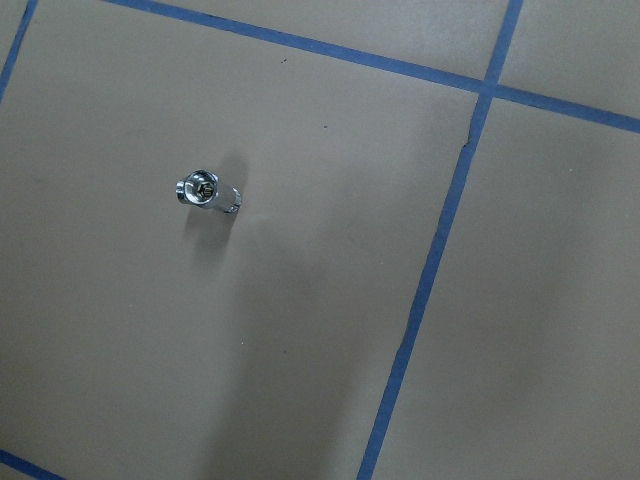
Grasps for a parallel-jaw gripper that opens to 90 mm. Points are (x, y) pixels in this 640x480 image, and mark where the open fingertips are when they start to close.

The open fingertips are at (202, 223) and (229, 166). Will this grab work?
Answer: Yes

